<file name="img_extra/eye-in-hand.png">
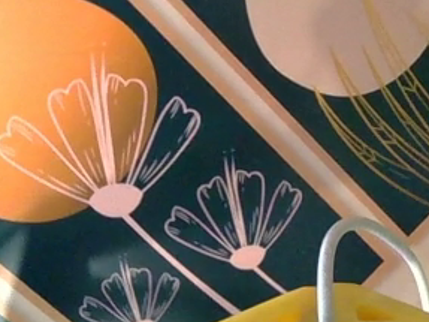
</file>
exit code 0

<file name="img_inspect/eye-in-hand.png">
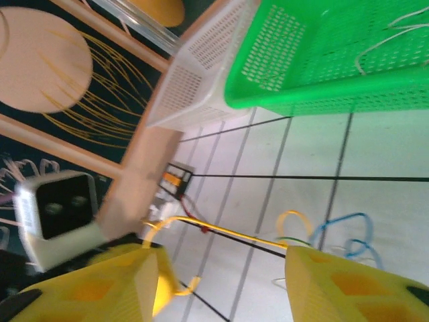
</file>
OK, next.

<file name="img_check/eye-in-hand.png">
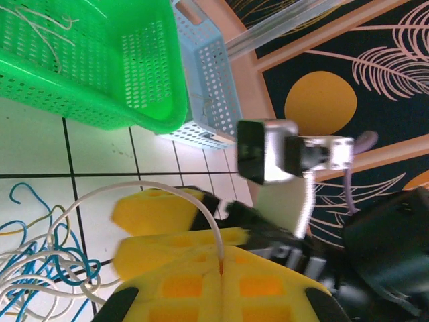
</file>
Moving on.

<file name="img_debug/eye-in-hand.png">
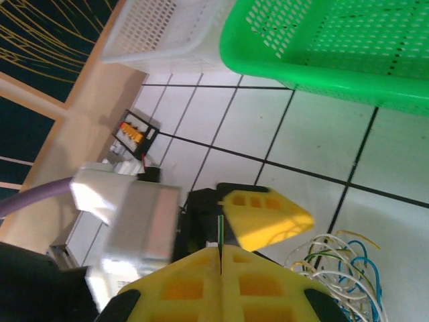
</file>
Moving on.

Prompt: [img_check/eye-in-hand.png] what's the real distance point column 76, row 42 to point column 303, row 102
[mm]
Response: 569 millimetres

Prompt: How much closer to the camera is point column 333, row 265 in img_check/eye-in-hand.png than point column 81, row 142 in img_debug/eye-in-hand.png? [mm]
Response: 455 millimetres

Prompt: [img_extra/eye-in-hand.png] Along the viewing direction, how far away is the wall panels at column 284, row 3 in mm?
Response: 679 millimetres

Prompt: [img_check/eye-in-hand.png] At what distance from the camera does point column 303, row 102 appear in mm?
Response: 719 millimetres

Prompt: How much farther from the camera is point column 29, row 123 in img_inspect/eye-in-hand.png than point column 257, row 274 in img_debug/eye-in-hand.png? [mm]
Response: 561 millimetres

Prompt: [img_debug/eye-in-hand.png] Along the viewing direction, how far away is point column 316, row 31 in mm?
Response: 334 millimetres

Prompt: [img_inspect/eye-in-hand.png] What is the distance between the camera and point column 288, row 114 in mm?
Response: 390 millimetres

